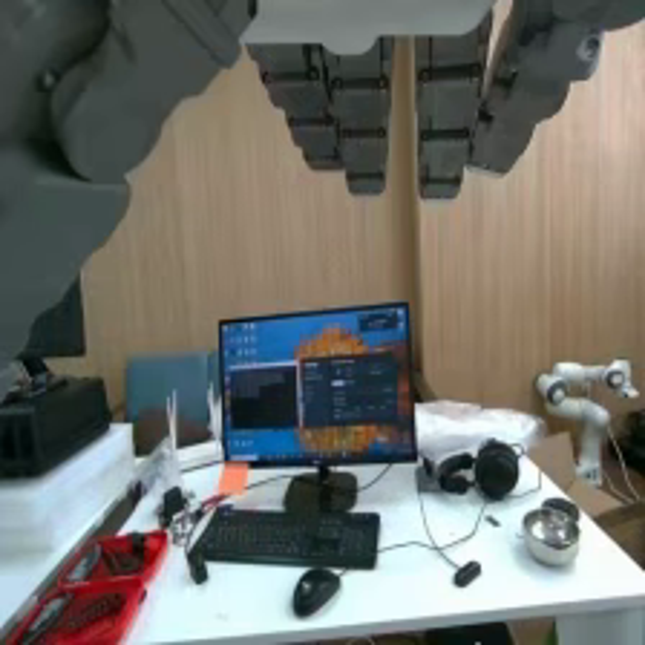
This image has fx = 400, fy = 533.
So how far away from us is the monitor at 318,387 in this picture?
1095 mm
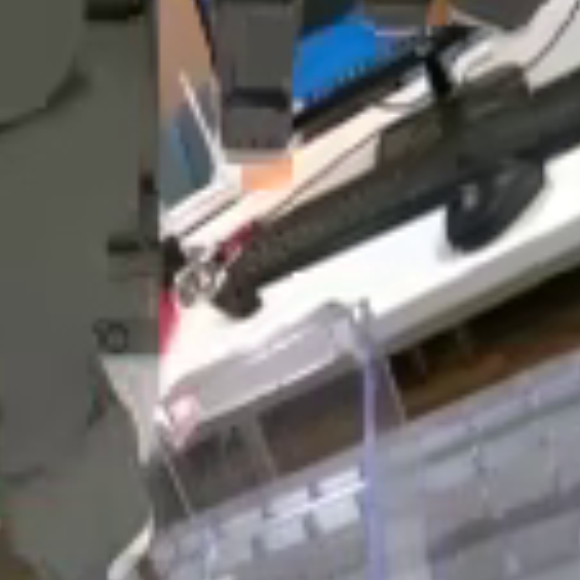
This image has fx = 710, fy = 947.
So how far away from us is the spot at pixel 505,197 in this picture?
616 mm
